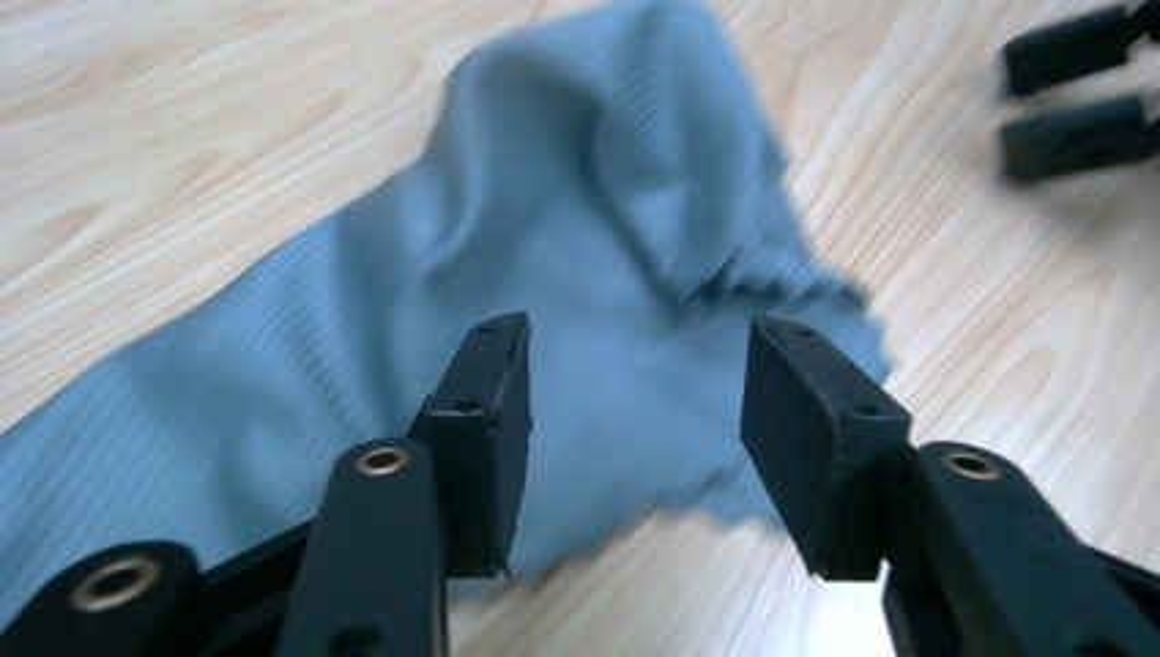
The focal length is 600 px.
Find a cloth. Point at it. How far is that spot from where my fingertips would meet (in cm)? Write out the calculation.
Where the fingertips would meet: at (630, 368), depth ≈ 11.4 cm
Cloth: at (586, 209), depth ≈ 18.4 cm
Forward = object depth − fingertip depth = 18.4 − 11.4 = 7.0 cm
Right of the fingertips ≈ -0.8 cm
Down from the fingertips ≈ -4.5 cm
Distance = √(forward² + right² + down²) = √(7.0² + (-0.8)² + (-4.5)²) = 8.4 cm
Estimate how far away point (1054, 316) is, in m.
0.19
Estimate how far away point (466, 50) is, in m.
0.23
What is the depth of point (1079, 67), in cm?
22.7
